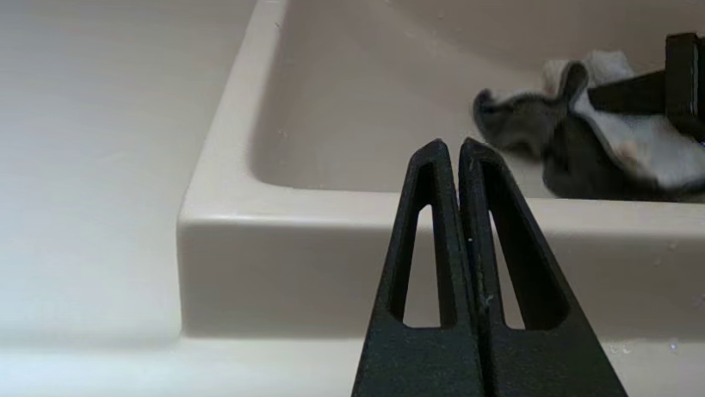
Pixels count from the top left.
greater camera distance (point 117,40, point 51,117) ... point 117,40
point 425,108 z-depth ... 38 cm
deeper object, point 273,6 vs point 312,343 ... point 273,6
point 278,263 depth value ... 18 cm
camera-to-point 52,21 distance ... 36 cm
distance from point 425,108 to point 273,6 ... 15 cm
